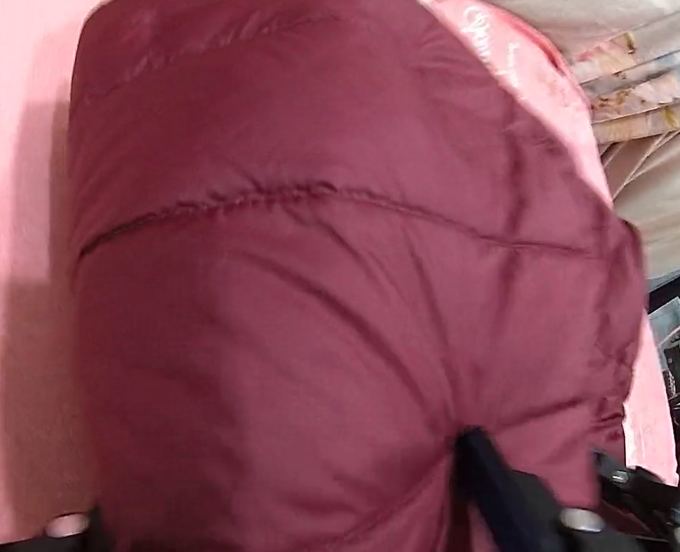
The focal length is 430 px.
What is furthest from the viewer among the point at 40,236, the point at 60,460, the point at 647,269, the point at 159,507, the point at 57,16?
the point at 647,269

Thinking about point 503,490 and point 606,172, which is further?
point 606,172

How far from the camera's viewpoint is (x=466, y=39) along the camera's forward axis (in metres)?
0.558

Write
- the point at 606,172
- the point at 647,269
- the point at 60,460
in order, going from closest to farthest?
the point at 60,460
the point at 606,172
the point at 647,269

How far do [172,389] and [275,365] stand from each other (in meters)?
0.019

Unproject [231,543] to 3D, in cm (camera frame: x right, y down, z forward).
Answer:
(-1.8, 4.5, 6.1)

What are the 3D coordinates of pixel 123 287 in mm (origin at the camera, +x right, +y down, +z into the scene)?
(-43, 2, 78)

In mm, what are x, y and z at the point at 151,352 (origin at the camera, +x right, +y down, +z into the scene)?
(-34, 13, 73)

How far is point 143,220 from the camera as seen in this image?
80 millimetres

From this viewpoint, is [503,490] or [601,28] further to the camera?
[601,28]

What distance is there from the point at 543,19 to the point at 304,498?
77.2cm

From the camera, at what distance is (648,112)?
2.142 feet

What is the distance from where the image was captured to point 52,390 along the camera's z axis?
0.110 meters

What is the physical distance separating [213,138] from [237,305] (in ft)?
0.119

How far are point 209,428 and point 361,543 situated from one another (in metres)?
0.038

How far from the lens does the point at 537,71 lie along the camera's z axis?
0.608 meters

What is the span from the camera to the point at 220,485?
0.064 metres

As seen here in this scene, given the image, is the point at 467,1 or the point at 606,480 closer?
the point at 606,480

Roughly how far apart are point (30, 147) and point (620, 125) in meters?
0.942

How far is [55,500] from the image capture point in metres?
0.096

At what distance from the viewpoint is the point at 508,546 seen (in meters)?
0.071

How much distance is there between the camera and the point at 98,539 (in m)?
0.064

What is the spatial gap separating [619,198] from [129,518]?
3.471 feet
